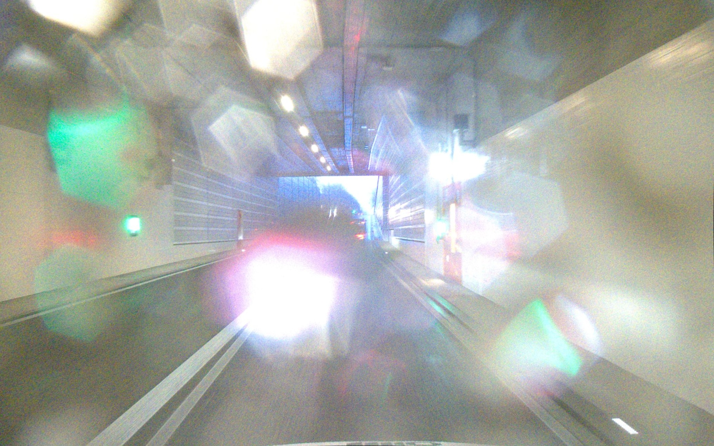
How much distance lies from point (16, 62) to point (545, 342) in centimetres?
1026

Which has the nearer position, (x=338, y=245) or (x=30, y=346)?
(x=30, y=346)

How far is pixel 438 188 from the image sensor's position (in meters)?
17.9

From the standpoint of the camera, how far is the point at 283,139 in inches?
1064

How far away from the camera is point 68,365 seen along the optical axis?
6.28 meters

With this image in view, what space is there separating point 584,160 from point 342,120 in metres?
15.8

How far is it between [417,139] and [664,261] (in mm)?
18268

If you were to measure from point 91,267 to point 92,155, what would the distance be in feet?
8.24

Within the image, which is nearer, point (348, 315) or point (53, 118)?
point (348, 315)

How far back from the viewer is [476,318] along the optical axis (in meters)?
9.32

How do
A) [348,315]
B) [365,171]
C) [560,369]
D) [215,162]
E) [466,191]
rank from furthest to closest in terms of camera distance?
[365,171], [215,162], [466,191], [348,315], [560,369]

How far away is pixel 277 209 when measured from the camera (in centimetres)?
4520

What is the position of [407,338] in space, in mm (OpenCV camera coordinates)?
(581, 1488, 7839)

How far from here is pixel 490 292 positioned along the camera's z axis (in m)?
12.0

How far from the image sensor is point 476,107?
41.5ft

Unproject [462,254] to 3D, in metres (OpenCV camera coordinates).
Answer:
(2.40, 0.80, 14.46)

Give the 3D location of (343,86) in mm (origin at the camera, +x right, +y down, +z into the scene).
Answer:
(-562, -3565, 16884)

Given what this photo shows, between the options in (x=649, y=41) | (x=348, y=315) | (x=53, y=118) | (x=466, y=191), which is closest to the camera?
(x=649, y=41)

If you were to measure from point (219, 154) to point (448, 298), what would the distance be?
1832 cm

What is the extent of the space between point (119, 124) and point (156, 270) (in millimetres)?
4183

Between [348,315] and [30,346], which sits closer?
[30,346]

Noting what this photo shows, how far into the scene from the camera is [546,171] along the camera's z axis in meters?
8.51

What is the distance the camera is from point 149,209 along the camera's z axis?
1821 cm
